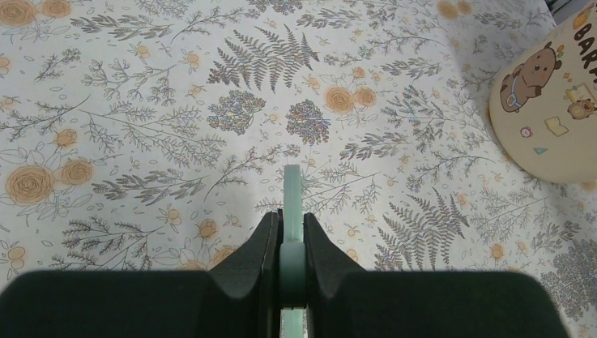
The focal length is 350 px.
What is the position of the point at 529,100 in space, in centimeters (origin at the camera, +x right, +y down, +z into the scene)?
(30.3, -8.9, 45.5)

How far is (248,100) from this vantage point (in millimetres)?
429

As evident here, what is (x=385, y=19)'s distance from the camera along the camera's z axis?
54.0 cm

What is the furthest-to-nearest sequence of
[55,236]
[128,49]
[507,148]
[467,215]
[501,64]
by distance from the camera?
1. [501,64]
2. [507,148]
3. [467,215]
4. [128,49]
5. [55,236]

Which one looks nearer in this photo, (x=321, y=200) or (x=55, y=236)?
(x=55, y=236)

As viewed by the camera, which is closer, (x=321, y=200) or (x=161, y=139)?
(x=161, y=139)

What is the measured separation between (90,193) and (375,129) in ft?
1.13

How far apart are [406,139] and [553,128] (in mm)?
179

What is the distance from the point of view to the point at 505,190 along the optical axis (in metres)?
0.50

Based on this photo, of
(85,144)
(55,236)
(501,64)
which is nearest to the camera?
(55,236)

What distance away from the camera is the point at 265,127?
1.390ft

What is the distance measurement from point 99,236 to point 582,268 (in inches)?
24.62

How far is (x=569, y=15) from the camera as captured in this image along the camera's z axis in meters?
0.68

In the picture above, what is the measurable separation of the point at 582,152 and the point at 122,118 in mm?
549

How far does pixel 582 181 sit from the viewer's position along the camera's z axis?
499 millimetres

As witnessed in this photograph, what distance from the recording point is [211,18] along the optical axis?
0.45m

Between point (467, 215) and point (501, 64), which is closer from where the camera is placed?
point (467, 215)

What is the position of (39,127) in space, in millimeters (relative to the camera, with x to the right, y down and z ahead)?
(-265, -42, 352)

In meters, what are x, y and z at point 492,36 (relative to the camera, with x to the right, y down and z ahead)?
(0.335, -0.228, 0.600)

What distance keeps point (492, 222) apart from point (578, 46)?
233 mm

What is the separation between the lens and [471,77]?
0.55 m

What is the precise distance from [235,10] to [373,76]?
0.21 metres

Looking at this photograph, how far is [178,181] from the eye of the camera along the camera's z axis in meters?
0.37
